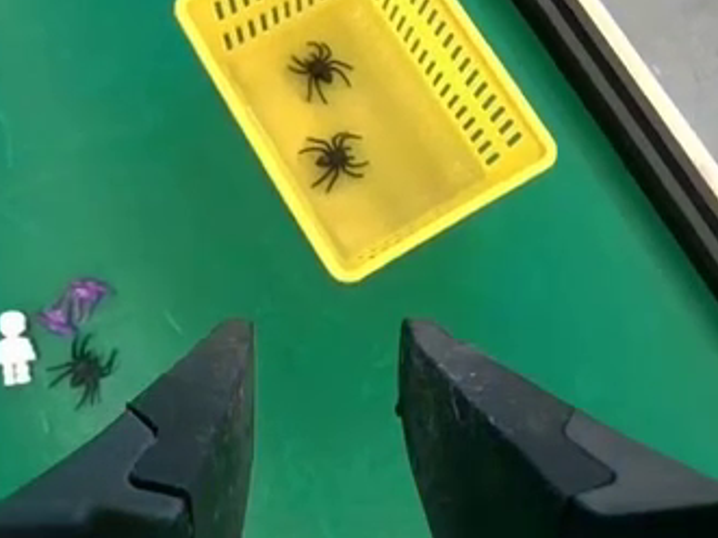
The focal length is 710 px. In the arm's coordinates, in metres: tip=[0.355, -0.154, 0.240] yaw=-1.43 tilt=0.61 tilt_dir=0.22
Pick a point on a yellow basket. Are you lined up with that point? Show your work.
Yellow basket: pixel (473, 63)
Going straight down, the gripper lands at: (324, 400)
Gap right in the picture: about 0.070 m
Gap up in the picture: about 0.149 m
Picture right, in the arm's axes = (cos(yaw), sin(yaw)) = (cos(-1.43), sin(-1.43)) = (0.140, -0.990)
Picture up, in the arm's axes = (-sin(yaw), cos(yaw)) = (0.990, 0.140)
Move = gap right * picture right + gap up * picture up = 0.070 * (0.140, -0.990) + 0.149 * (0.990, 0.140) = (0.157, -0.048) m
New position = tip + move = (0.355, -0.154) + (0.157, -0.048) = (0.512, -0.202) m
Length of the move = sqrt(0.157^2 + (-0.048)^2) = 0.164 m
Lined up (within 0.02 m)? 0.164 >= 0.02, so no
